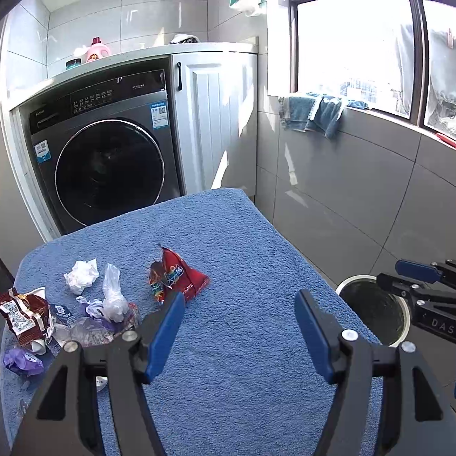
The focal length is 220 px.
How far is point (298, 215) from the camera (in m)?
0.961
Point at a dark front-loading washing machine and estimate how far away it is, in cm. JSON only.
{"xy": [103, 152], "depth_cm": 65.9}
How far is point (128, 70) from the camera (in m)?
0.557
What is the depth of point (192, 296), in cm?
28.1
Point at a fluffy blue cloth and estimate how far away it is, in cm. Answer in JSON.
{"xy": [239, 387], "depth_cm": 19.2}
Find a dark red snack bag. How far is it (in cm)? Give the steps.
Pixel: (183, 279)
Edge pixels: (168, 288), (186, 263)
Size in the image = sqrt((186 - 168)^2 + (288 - 263)^2) = 31 px
Physical size: about 3.8 cm
Distance = focal length * physical size / size in the image = 220 * 3.8 / 31 = 27.0 cm
